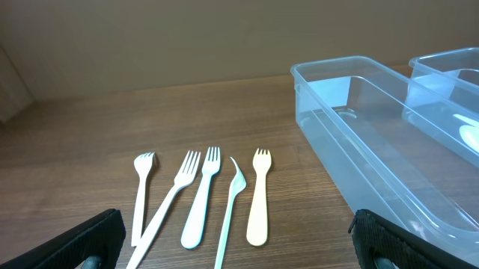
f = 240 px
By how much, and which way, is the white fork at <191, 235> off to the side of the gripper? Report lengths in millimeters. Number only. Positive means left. 52
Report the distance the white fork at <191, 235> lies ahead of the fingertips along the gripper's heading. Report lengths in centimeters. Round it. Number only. 12
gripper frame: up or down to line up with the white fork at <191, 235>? down
